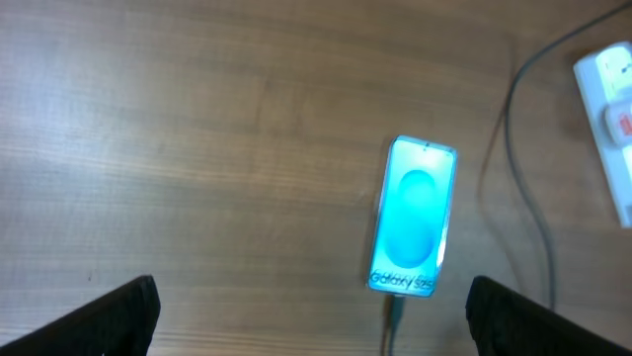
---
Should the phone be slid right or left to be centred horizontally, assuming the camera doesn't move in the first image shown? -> left
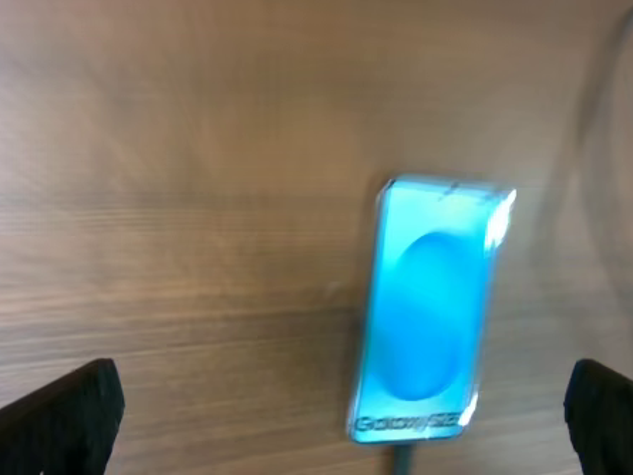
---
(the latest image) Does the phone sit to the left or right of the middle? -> right
